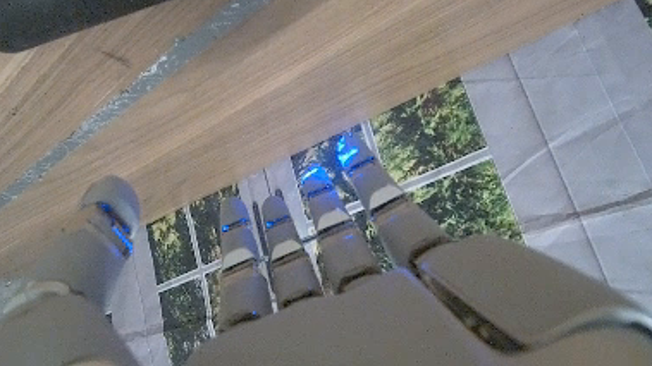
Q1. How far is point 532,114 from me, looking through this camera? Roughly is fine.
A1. 402 millimetres or so.

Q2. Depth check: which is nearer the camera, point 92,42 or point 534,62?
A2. Point 92,42, it seems.

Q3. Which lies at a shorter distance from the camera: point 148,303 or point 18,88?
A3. Point 18,88, I think.

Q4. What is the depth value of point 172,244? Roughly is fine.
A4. It's 629 millimetres away.

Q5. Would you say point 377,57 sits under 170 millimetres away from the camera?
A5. Nope.

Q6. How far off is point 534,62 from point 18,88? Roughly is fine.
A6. It's about 445 millimetres.

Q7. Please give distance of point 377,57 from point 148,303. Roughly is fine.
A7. 553 millimetres

